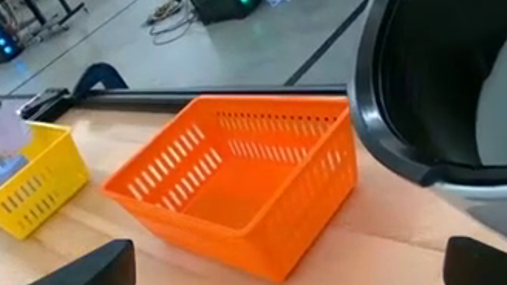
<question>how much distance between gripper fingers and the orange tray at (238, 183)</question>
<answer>Looks like 26.6 centimetres.</answer>
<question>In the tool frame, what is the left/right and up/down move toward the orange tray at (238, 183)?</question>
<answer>Move 1.8 centimetres left and 8.2 centimetres down.</answer>
